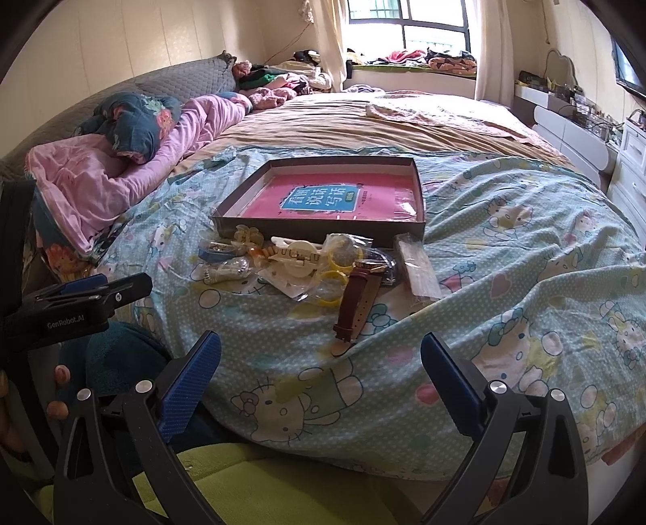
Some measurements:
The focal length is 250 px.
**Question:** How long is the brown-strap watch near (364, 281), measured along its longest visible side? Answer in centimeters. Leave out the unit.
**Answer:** 7.8

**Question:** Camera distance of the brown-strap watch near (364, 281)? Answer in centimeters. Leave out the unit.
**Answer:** 21.4

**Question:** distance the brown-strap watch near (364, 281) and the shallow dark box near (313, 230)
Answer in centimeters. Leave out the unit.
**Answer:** 12.4

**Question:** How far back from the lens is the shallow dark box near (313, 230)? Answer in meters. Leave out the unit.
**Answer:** 0.312

